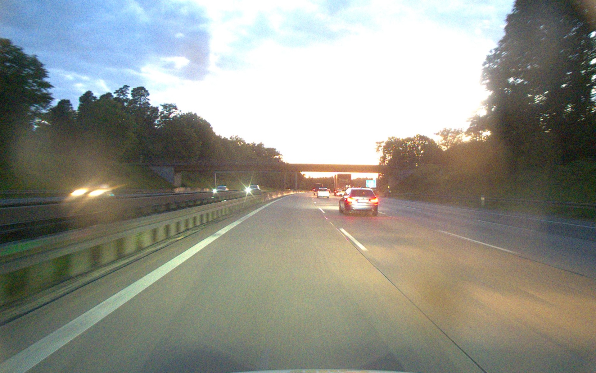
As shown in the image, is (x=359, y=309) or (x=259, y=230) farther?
(x=259, y=230)

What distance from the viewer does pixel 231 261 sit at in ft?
32.3

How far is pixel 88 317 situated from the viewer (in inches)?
215

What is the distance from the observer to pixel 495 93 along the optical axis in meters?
65.8

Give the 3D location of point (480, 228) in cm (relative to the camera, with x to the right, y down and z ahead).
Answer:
(668, 163, 1890)

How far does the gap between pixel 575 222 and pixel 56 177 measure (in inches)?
2451

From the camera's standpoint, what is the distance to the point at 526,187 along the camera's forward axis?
4610 centimetres

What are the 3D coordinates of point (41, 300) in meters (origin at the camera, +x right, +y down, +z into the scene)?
(-3.38, 1.44, 6.49)

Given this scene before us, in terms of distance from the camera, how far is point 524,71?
69035 millimetres

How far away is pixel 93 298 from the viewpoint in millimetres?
6562

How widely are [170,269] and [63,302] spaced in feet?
8.62

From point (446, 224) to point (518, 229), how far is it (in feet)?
9.42

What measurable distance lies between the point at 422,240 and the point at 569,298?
7370 millimetres

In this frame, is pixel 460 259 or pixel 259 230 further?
pixel 259 230

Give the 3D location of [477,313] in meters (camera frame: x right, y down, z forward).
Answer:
(2.11, 1.50, 6.06)

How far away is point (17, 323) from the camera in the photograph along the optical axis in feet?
17.6

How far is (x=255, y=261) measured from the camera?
9935mm

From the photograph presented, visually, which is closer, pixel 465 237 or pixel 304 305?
pixel 304 305

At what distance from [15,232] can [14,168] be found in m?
58.8

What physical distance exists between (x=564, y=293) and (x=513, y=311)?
5.24ft

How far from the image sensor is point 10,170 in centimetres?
5877

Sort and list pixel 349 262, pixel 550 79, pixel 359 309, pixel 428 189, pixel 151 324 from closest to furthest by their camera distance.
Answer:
1. pixel 151 324
2. pixel 359 309
3. pixel 349 262
4. pixel 550 79
5. pixel 428 189

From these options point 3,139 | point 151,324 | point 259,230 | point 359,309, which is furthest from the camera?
point 3,139
